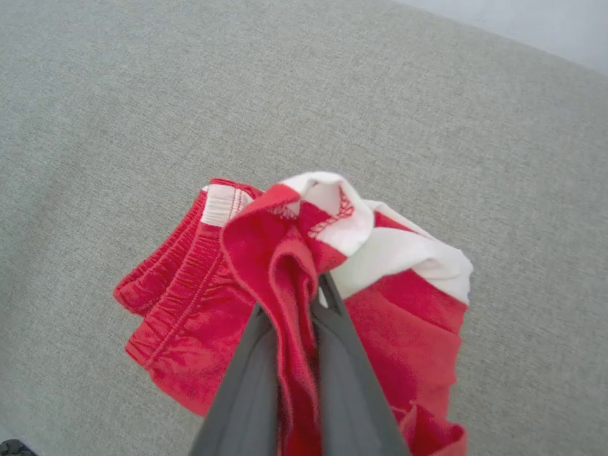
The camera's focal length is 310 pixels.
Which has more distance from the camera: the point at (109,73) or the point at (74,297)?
point at (109,73)
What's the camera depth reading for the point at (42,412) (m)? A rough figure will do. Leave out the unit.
0.20
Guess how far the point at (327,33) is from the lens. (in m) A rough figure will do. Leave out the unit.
0.28
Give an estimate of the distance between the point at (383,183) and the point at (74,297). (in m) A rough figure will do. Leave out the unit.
0.22
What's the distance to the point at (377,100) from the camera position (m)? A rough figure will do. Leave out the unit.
0.24
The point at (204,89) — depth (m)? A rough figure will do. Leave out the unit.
0.25
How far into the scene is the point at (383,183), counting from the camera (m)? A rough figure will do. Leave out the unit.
0.21
